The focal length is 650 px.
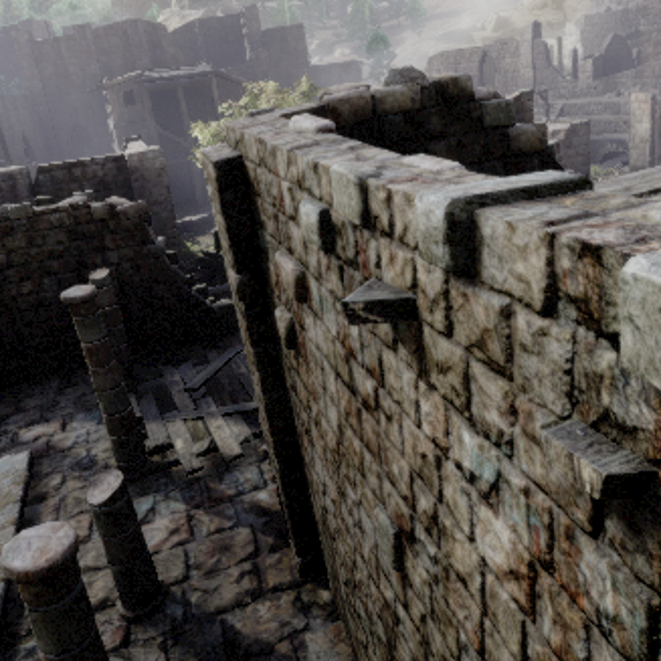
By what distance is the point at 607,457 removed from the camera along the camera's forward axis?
2239 millimetres

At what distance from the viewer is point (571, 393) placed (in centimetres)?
249

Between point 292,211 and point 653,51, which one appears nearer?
point 292,211

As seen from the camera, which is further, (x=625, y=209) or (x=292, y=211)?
(x=292, y=211)

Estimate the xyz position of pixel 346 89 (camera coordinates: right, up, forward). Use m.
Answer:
(0.21, 3.21, 8.27)

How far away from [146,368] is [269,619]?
9.56 metres

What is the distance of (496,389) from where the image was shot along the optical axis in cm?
307

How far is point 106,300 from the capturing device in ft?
50.0

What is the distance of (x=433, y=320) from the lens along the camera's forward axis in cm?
361

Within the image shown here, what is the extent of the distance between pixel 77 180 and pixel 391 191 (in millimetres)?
21533

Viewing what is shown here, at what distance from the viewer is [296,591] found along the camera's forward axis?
1025 cm

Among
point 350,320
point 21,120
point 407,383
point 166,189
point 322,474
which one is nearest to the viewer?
point 350,320

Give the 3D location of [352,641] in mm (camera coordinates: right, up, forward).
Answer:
(274, -3933, 8869)

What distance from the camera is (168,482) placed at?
13031 millimetres

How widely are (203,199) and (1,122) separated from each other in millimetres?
15544

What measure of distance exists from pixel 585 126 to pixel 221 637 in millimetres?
29980

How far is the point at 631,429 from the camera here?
2205mm

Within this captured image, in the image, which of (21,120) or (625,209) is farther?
(21,120)

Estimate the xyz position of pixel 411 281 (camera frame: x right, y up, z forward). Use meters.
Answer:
(0.47, 0.30, 3.80)

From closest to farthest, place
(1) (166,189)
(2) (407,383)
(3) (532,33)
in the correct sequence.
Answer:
(2) (407,383), (1) (166,189), (3) (532,33)

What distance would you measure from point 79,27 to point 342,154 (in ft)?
182

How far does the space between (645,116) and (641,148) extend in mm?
1638

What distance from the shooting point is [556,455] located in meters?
2.43
